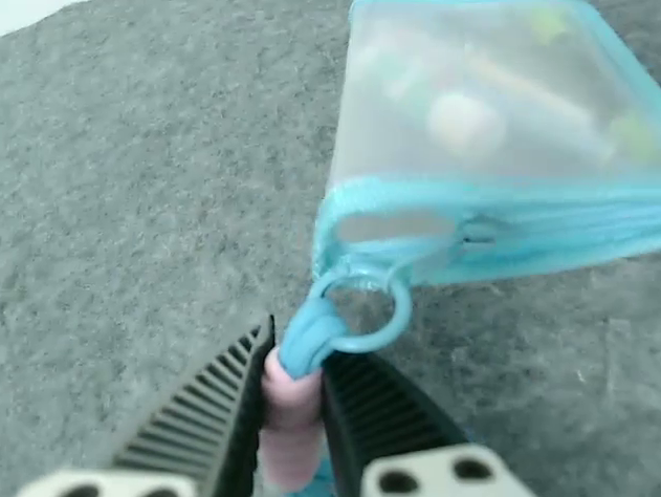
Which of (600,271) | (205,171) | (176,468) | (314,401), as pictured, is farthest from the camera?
(205,171)

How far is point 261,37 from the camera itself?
272 mm

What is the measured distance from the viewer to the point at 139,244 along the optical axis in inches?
8.87

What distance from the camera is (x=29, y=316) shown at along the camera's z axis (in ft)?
0.726

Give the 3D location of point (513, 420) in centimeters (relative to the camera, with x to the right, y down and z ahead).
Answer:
(6.2, 5.9, 16.2)

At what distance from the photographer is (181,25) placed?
11.49 inches

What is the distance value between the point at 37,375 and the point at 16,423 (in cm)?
2.0

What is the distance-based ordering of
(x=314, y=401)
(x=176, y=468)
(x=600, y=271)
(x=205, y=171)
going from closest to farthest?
(x=176, y=468)
(x=314, y=401)
(x=600, y=271)
(x=205, y=171)

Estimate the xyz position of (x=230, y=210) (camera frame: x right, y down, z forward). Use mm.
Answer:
(-47, -18, 223)

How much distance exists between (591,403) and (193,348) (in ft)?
0.493

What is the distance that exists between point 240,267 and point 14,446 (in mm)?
120

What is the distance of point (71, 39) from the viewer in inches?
12.06

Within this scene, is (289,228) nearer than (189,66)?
Yes

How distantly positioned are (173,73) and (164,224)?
10.2 cm

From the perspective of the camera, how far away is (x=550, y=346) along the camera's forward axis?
0.168 m

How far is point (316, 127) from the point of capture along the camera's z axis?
23.2cm

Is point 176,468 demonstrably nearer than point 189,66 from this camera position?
Yes

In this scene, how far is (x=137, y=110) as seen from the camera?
0.266 meters

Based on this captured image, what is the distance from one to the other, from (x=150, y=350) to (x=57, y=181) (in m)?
0.118

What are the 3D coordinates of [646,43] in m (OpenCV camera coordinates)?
(0.141, -0.091, 0.211)

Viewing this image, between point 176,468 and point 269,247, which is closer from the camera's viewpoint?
point 176,468

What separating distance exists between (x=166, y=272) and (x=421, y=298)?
116 millimetres

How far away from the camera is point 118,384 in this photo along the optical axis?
0.198 metres
